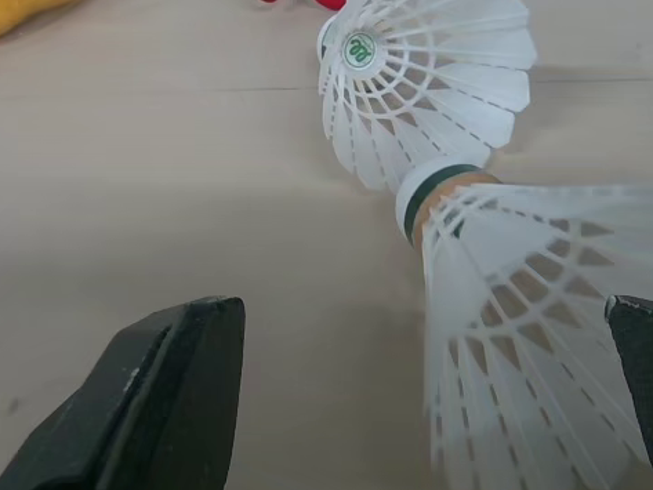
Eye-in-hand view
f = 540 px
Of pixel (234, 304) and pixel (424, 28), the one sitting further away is pixel (424, 28).
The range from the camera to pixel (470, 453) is one hundred millimetres.
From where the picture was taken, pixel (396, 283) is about one hundred thirty-eight millimetres away.
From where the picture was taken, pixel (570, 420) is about ninety-five millimetres away.
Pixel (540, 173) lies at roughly one hundred sixty-one millimetres from the camera.
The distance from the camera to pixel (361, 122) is one hundred seventy-one millimetres.
